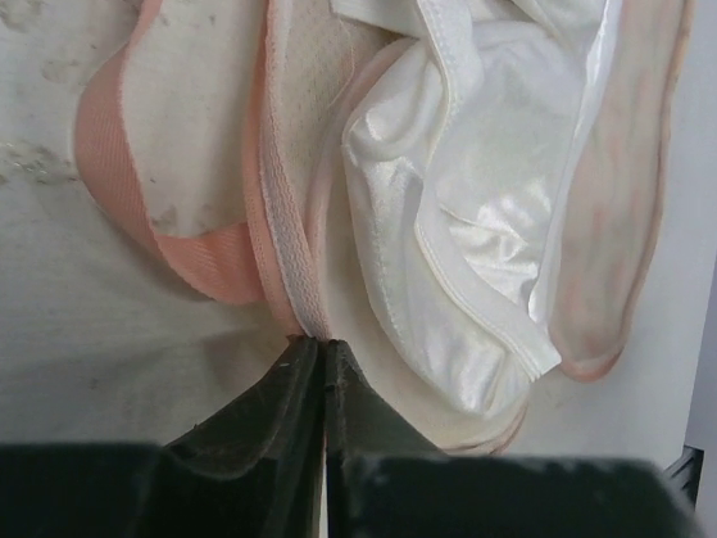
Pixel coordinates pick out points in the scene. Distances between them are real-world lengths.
The Euclidean distance from the spot at 205,170 to the spot at 355,334 measures 8 cm.
The Euclidean distance from the spot at 645,410 to the spot at 427,240 measures 40 cm.
The Euclidean distance from the spot at 164,139 to the spot at 28,53 measures 3 cm.
